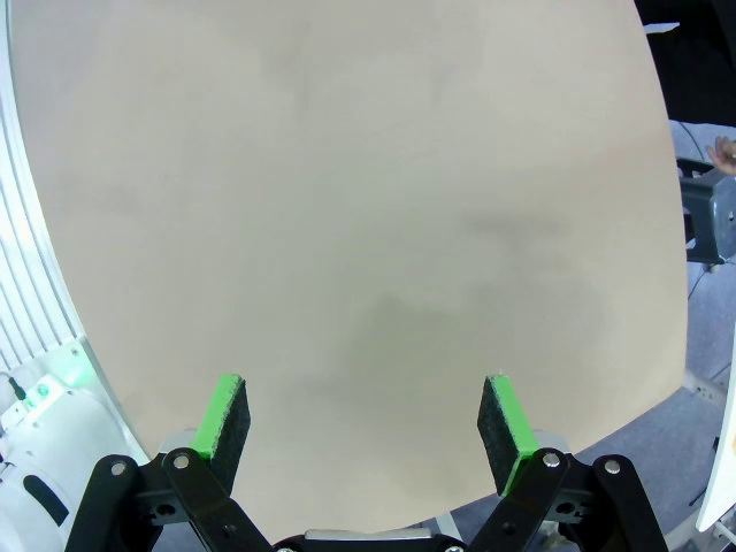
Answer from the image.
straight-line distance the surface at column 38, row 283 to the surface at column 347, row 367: 0.405 metres
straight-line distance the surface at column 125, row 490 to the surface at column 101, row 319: 0.274 metres
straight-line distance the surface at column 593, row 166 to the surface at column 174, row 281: 0.369 metres
